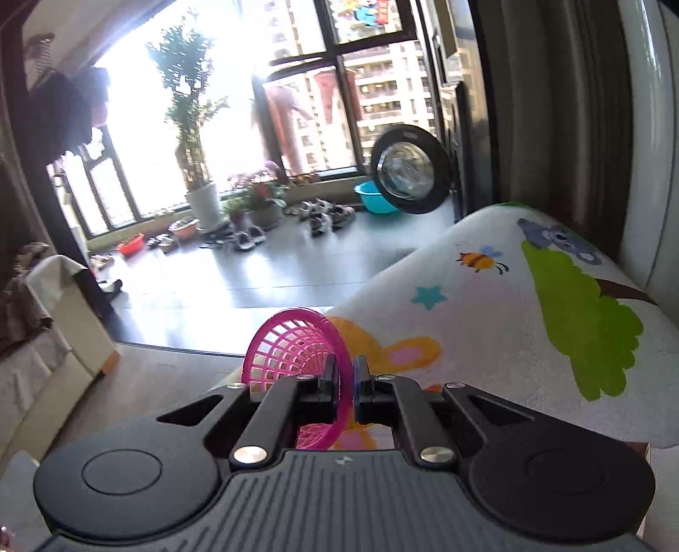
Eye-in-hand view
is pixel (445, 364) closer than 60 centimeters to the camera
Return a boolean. True
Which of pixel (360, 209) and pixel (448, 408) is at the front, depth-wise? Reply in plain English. pixel (448, 408)
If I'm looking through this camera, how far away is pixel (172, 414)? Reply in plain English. Roughly 6.9 centimeters.
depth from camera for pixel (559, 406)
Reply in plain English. About 25.5 centimeters.
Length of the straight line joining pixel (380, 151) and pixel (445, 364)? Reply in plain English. My estimate is 147.0 centimeters.
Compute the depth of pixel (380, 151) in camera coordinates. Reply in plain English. I'd say 157.0 centimeters.
